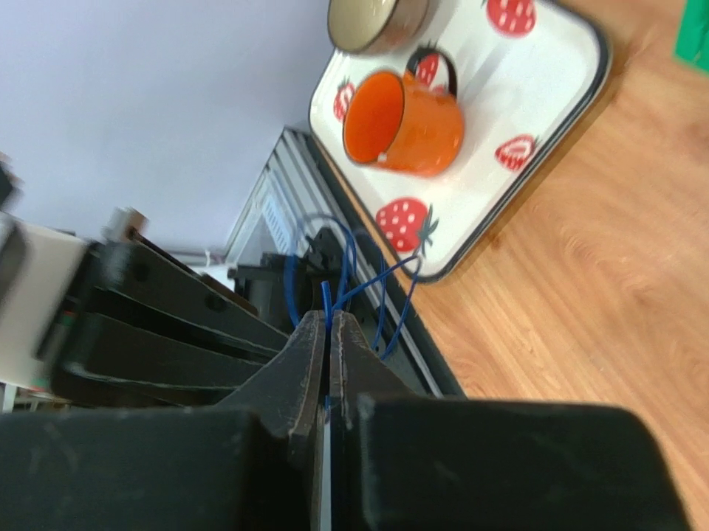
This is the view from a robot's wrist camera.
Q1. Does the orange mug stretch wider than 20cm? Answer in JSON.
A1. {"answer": false}

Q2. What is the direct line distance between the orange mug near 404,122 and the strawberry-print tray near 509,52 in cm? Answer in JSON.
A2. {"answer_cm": 11.9}

